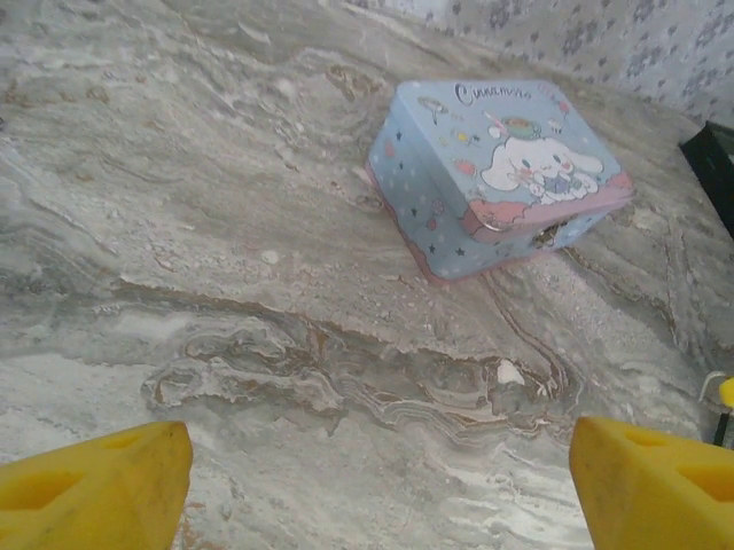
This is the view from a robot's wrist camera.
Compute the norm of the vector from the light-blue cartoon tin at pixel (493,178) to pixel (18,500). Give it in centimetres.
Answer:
About 27.8 centimetres apart.
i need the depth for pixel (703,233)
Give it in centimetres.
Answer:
That's 50.6 centimetres.
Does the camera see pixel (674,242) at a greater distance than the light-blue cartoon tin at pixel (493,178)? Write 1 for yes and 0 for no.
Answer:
1
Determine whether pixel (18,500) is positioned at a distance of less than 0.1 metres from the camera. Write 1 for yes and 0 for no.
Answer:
1
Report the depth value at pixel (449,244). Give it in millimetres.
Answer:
That's 296 millimetres.
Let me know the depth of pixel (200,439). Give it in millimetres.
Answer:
I'd say 223 millimetres.
